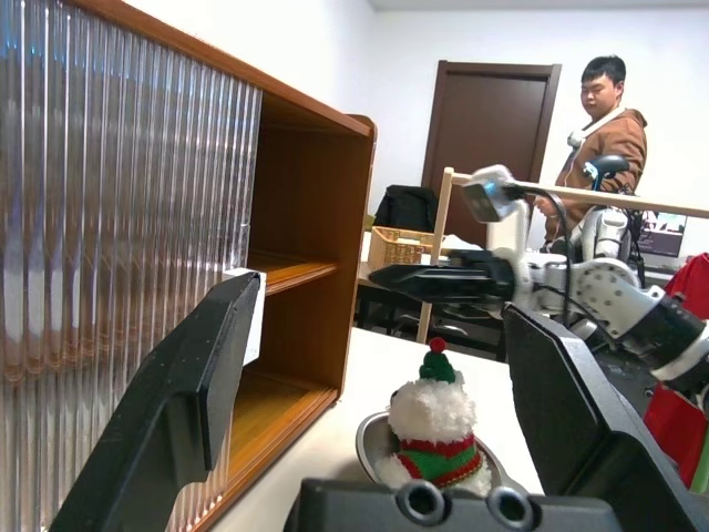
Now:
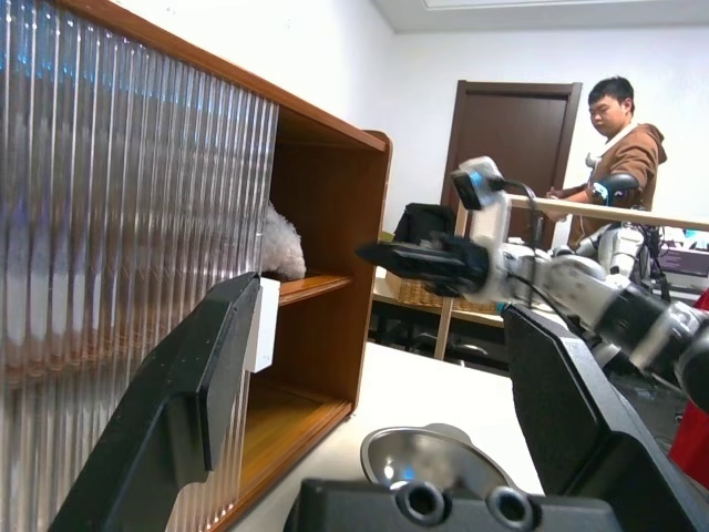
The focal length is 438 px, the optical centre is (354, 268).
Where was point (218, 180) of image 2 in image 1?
[201, 168]
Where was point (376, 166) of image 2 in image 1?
[360, 151]
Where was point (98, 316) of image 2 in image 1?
[78, 314]
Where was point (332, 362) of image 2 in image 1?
[318, 349]
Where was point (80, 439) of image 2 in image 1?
[63, 441]
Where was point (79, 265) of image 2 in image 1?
[56, 261]
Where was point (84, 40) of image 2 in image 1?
[53, 20]
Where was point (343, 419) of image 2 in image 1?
[330, 406]
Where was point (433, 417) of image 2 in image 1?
hidden
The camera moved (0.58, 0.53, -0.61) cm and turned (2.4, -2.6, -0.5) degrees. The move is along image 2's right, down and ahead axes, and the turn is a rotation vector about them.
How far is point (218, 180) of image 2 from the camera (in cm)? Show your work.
Match in image 1: (201, 168)
Lens distortion: small
Without the rotation = (201, 168) rotated by (-2.4, 2.6, 0.5) degrees = (225, 187)
Parallax in x = 225 - 218 = 7 px, too small to triangulate
Depth: about 27.1 cm
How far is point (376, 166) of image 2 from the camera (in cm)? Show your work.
Match in image 1: (360, 151)
Lens distortion: small
Without the rotation = (360, 151) rotated by (-2.4, 2.6, 0.5) degrees = (381, 170)
Parallax in x = 381 - 376 = 5 px, too small to triangulate
Depth: about 51.6 cm
